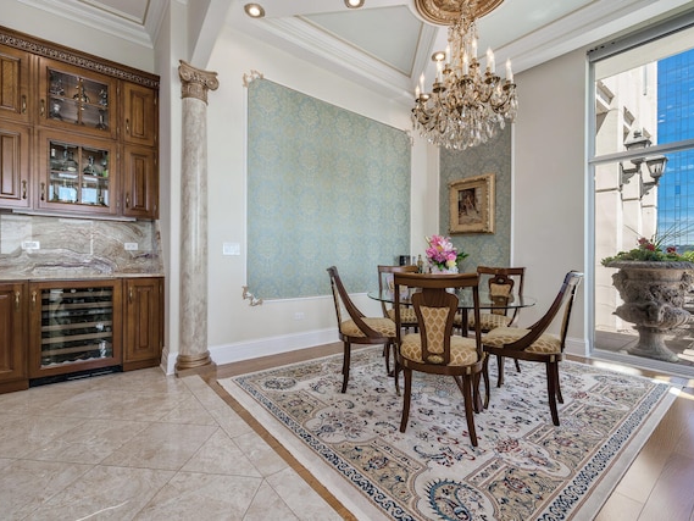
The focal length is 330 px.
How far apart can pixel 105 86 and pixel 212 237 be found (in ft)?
5.90

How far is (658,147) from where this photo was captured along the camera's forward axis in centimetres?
369

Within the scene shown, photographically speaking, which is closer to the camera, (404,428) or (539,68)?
(404,428)

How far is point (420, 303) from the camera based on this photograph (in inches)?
81.1

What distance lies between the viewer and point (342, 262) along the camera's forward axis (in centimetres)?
458

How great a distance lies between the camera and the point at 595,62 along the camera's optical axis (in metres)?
4.05

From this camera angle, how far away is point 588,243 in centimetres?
402

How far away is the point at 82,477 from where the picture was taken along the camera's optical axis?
1651mm

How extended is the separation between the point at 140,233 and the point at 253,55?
2.39 m

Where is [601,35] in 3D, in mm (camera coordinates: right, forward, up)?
(2802, 3733, 2472)

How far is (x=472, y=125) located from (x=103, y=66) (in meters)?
3.57

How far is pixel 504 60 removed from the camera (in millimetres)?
4313

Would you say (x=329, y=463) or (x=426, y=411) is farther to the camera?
(x=426, y=411)

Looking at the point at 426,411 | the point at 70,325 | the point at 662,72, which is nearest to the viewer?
the point at 426,411

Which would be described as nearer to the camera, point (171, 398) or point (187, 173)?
point (171, 398)

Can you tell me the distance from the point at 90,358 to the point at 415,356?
116 inches

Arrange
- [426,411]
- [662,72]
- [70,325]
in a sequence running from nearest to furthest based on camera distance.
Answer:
[426,411], [70,325], [662,72]

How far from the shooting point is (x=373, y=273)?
16.2 feet

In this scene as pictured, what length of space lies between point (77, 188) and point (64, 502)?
2771 millimetres

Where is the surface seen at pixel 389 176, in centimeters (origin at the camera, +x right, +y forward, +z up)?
(65, 514, 130)

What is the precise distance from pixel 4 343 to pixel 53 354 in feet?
1.12

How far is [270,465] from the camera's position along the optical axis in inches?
70.2

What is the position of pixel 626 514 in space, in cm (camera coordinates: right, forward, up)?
(124, 151, -113)
